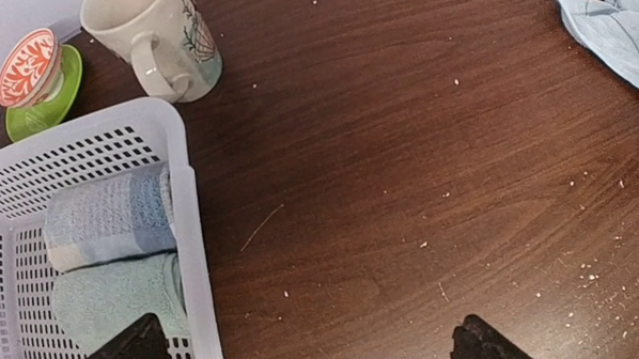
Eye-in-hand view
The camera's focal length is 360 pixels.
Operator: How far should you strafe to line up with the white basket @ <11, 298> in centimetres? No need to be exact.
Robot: left by 35
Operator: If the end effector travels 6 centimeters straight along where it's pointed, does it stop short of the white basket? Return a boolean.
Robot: True
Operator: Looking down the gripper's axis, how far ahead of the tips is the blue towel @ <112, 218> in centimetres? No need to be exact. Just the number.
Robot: 15
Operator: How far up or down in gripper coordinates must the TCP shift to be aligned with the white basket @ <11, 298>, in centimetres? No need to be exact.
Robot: down by 20
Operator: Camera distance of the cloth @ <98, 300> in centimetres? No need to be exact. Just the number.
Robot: 24
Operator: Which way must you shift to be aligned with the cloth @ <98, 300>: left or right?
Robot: left
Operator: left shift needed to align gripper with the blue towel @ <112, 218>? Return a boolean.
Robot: True
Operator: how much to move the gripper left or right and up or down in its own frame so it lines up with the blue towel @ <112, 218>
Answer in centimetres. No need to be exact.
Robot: left by 16 / down by 7
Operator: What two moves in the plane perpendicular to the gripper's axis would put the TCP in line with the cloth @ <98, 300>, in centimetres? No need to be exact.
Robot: left by 17 / down by 12
